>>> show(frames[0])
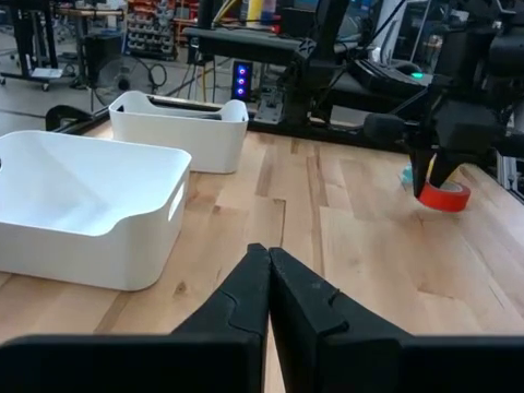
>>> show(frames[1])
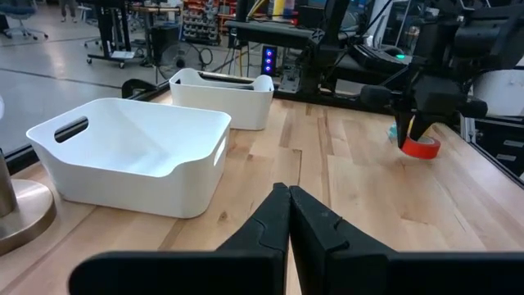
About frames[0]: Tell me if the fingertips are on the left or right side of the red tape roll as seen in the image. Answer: left
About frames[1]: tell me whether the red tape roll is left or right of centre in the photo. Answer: right
